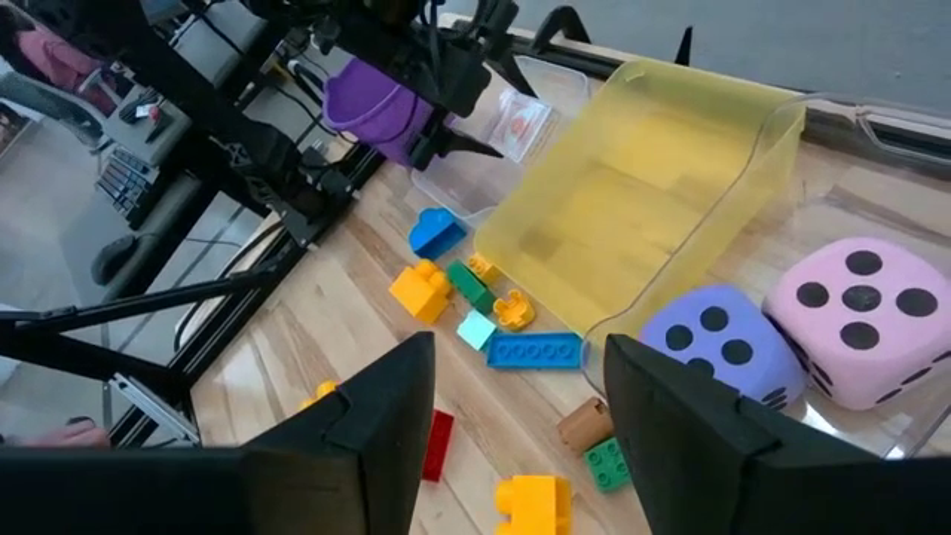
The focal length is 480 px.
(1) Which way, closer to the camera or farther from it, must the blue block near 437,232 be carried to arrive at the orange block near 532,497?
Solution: closer
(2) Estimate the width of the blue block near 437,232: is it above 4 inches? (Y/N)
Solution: N.
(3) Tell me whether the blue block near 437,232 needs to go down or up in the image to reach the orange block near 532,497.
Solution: down
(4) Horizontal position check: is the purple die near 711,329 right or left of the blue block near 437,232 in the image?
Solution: right
